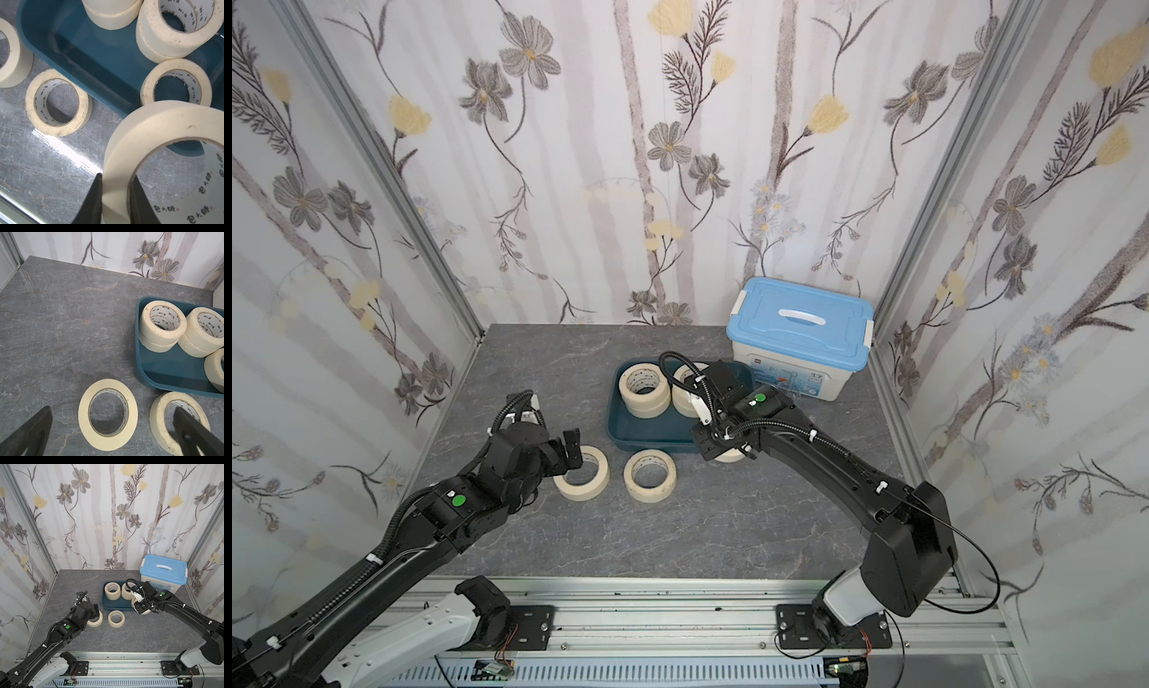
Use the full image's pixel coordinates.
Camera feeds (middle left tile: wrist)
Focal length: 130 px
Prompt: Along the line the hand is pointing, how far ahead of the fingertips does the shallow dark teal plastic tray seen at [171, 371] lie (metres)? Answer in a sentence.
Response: The axial distance from the jaws to the shallow dark teal plastic tray seen at [171, 371] is 0.204 metres.

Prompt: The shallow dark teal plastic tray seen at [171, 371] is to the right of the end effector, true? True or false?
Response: True.

